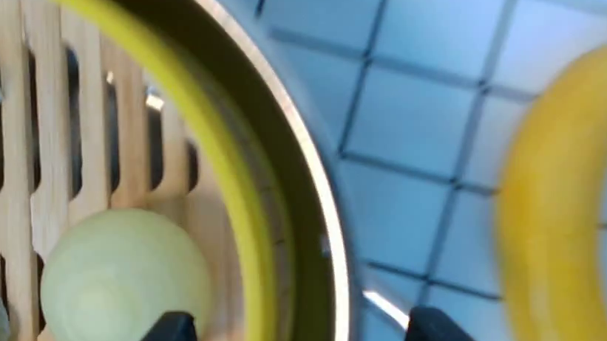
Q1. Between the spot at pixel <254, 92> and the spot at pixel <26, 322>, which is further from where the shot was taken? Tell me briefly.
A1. Probably the spot at pixel <26, 322>.

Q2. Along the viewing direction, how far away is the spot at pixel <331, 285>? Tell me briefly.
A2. 20.1 centimetres from the camera.

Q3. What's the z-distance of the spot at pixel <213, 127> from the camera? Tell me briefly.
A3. Estimated at 18.0 centimetres.

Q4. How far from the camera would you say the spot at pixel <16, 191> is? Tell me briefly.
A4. Depth: 23.2 centimetres.

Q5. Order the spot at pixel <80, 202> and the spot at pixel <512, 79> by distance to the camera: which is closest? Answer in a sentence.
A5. The spot at pixel <80, 202> is closer.

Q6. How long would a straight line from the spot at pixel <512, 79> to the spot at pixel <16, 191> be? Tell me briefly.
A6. roughly 19.0 centimetres

